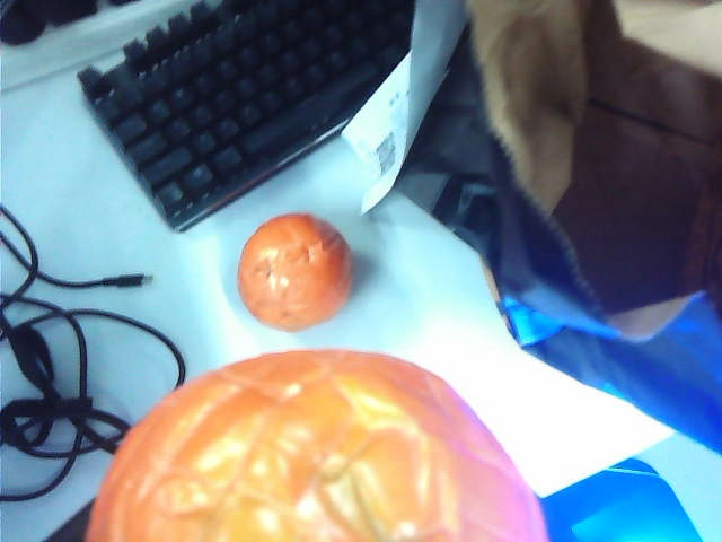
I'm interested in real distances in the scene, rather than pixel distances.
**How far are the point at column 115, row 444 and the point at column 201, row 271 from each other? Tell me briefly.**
About 0.130 m.

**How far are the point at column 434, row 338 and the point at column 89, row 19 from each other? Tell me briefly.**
About 0.365 m.

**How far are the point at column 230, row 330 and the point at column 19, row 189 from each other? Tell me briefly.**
About 0.205 m.

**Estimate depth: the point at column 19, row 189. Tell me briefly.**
Roughly 0.401 m from the viewpoint.

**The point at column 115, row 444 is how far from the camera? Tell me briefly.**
Approximately 0.348 m.

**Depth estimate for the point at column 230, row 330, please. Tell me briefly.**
Roughly 0.373 m from the viewpoint.

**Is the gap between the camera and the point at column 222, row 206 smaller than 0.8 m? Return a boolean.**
true

